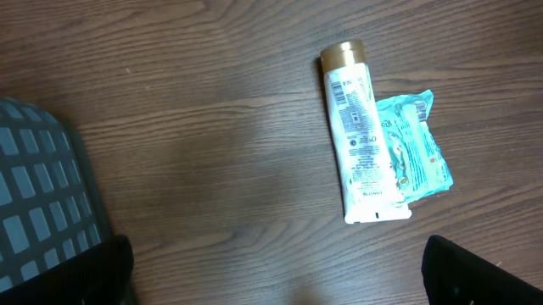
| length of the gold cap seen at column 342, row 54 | 4.6cm |
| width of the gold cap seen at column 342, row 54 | 2.6cm |
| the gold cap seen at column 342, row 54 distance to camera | 29.3cm |
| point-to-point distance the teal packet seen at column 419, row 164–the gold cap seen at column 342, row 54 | 15.5cm |
